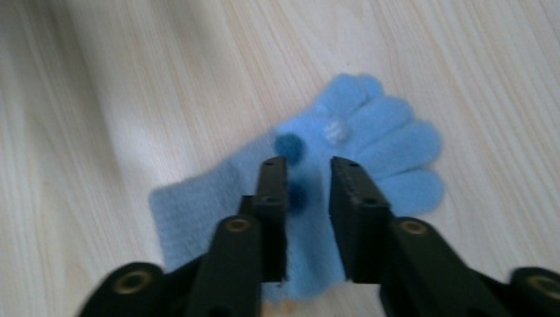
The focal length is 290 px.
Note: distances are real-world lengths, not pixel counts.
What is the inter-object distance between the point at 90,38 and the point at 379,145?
0.166m

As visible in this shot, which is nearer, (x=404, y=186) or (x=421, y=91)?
(x=404, y=186)

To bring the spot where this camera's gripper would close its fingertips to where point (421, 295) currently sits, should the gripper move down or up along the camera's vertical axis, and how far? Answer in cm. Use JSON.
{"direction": "down", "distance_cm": 1.8}

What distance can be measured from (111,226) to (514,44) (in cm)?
23.6

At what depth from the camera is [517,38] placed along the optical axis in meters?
0.157

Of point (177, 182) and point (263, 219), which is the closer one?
point (263, 219)

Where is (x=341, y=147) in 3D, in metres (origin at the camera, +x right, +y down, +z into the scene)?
(0.024, -0.004, 0.111)

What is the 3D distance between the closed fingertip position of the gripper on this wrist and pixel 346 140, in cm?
2.2

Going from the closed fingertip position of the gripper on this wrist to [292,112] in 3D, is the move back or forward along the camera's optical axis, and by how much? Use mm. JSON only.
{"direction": "forward", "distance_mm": 41}

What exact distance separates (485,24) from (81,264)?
9.84 inches

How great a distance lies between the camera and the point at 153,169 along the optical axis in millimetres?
149

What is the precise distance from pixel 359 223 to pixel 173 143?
11.4 centimetres

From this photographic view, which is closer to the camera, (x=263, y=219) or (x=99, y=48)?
(x=263, y=219)

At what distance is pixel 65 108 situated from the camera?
155mm

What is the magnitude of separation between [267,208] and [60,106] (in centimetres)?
14.9

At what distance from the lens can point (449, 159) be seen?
148 millimetres

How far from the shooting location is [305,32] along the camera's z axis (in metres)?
0.160

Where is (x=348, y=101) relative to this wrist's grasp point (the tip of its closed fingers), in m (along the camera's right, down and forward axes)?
(0.021, -0.032, 0.013)

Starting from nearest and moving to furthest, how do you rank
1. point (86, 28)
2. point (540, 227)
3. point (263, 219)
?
point (263, 219), point (540, 227), point (86, 28)

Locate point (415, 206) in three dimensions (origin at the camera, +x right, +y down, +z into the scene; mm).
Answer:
(57, 20, 119)

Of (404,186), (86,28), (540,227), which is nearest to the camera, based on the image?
(404,186)

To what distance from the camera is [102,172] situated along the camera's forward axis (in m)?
0.149

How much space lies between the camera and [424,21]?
0.160 metres

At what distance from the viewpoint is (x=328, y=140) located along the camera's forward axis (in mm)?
109

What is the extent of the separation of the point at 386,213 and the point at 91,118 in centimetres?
15.7

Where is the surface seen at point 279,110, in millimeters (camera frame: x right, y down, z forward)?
(0, -26, 153)

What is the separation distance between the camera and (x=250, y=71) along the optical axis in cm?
15.7
